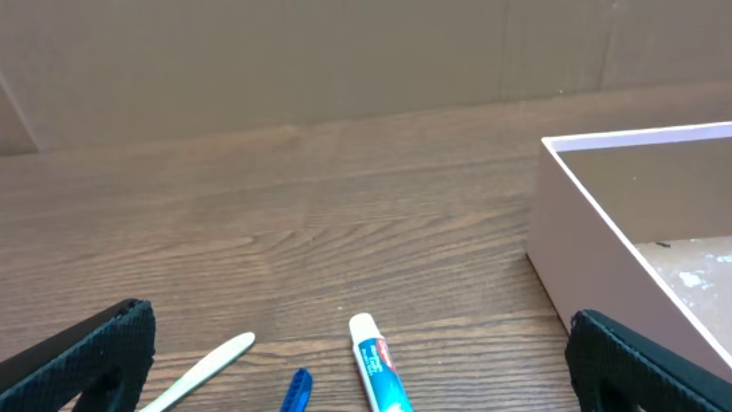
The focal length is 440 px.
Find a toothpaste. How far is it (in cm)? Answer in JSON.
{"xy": [382, 385], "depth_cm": 23.9}
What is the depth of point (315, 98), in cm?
59.5
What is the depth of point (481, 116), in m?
0.580
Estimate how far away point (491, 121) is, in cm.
56.5
